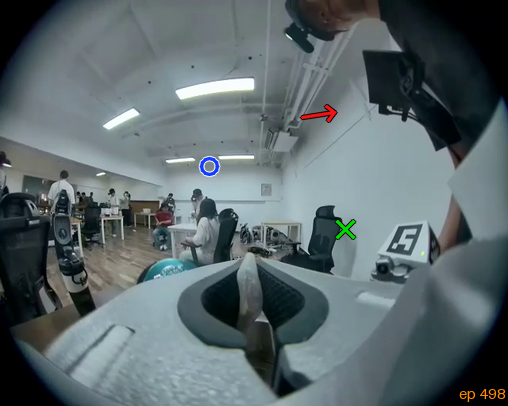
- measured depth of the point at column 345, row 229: 4.5 ft
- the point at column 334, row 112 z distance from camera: 4.4 ft
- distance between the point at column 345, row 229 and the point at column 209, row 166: 17.0 ft
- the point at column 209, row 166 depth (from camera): 16.4 ft
